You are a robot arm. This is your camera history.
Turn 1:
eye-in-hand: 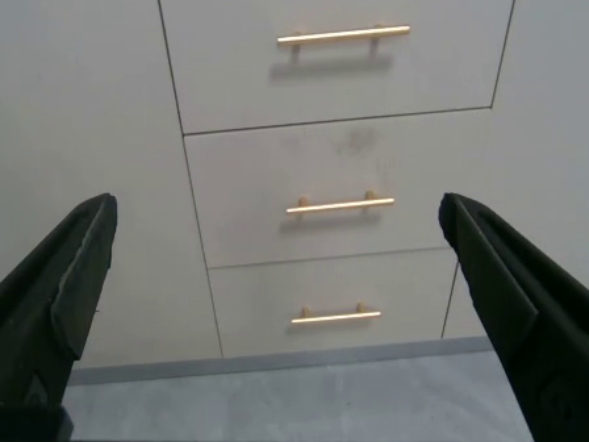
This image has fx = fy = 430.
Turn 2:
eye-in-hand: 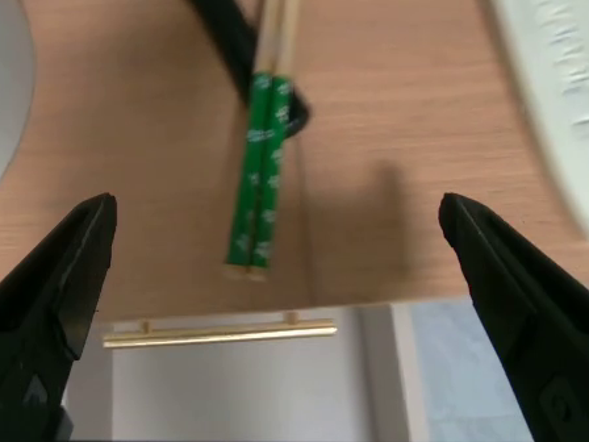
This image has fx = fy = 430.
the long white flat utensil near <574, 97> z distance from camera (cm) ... 17
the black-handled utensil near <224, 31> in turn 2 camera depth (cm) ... 17
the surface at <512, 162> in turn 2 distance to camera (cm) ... 17
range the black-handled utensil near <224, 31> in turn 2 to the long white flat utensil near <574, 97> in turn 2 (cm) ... 14
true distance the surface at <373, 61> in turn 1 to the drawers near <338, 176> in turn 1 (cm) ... 16
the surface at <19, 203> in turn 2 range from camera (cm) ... 15
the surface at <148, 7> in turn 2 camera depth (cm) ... 18
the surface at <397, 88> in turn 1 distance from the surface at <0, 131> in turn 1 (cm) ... 52
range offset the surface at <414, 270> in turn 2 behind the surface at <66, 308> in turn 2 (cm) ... 8
